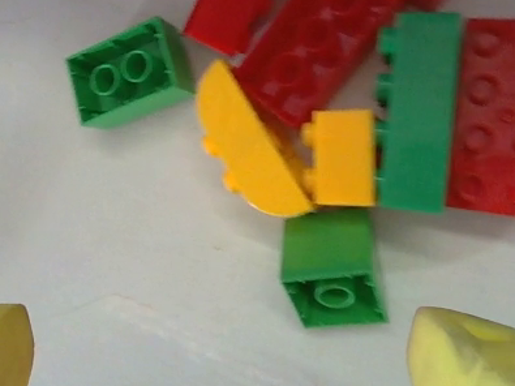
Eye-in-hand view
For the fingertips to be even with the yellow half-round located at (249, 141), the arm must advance 3.7 inches.
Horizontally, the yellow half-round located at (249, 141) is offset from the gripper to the right.
